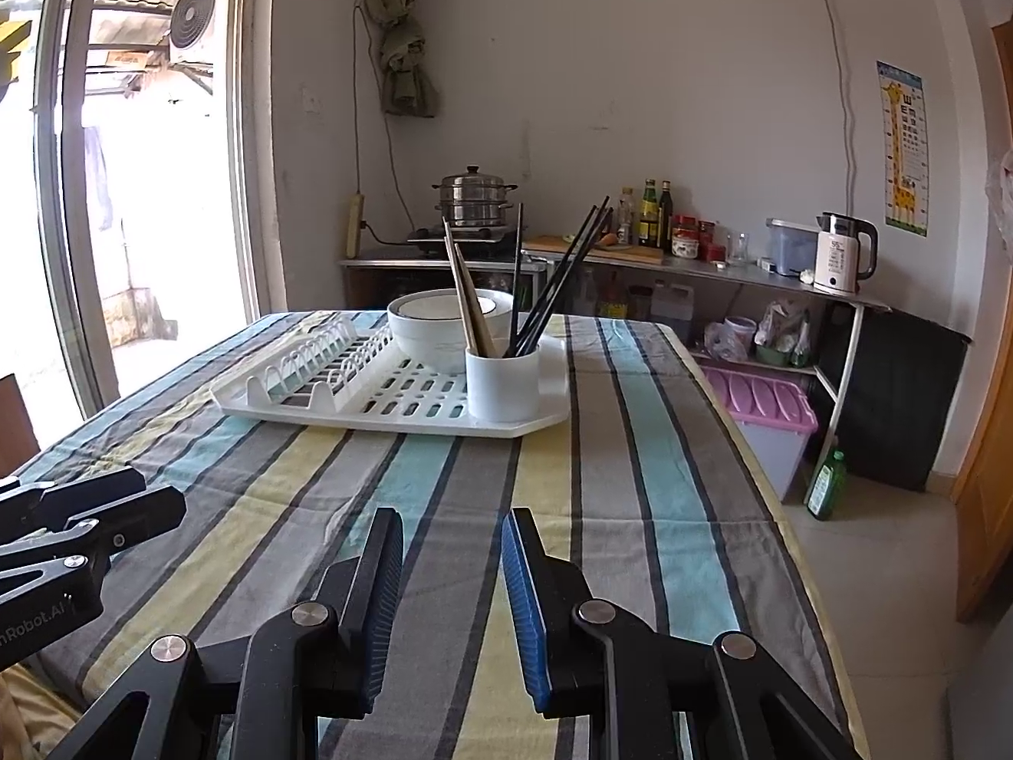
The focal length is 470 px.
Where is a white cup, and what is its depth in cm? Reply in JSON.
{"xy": [504, 390], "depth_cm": 40.9}
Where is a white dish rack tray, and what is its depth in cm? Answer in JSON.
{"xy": [300, 393], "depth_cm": 50.0}
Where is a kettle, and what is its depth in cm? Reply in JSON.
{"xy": [837, 269], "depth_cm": 96.2}
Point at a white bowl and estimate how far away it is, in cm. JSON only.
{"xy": [423, 328], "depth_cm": 49.4}
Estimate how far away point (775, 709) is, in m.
0.05
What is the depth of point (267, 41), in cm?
105.3
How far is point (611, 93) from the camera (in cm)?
140.7
